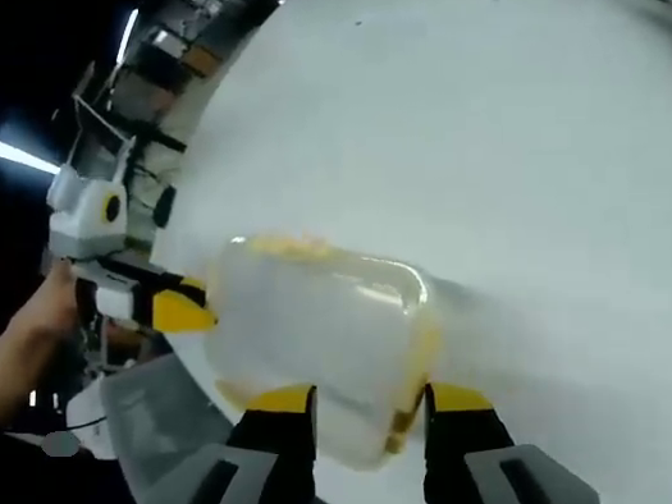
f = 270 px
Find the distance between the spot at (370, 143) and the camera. Roughly 234 millimetres.
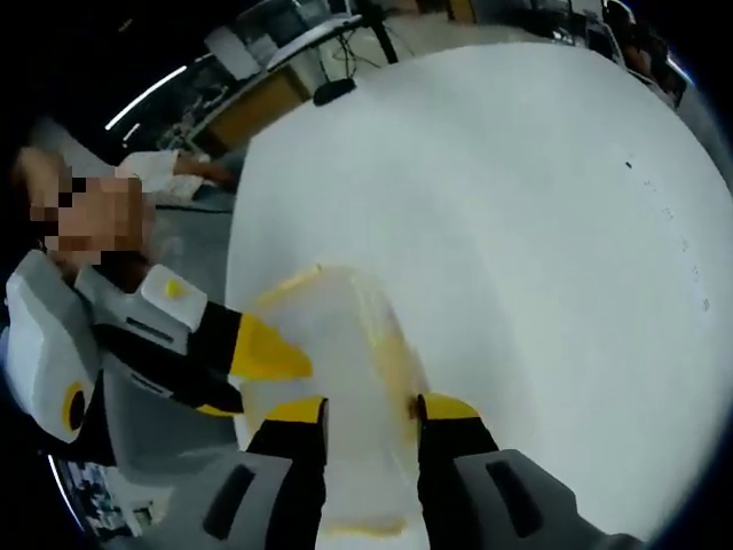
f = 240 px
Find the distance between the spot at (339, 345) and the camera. Roughly 215 millimetres.
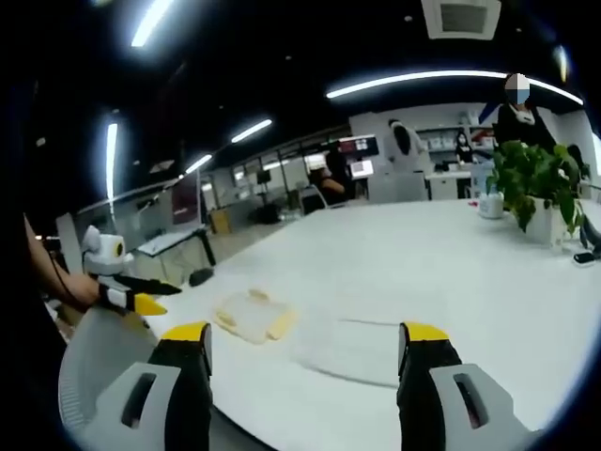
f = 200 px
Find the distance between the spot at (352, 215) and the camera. Roughly 1013 millimetres.
